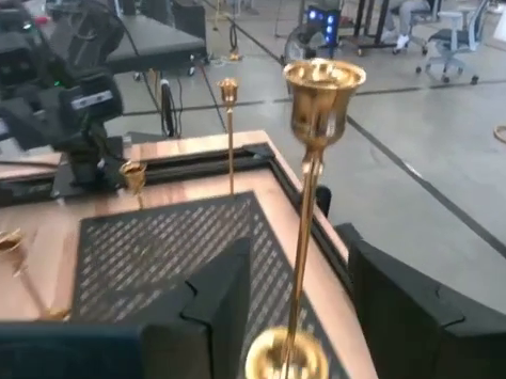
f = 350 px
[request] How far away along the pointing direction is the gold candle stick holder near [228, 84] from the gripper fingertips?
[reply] 43.8 centimetres
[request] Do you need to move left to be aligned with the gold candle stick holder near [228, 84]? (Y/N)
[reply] Y
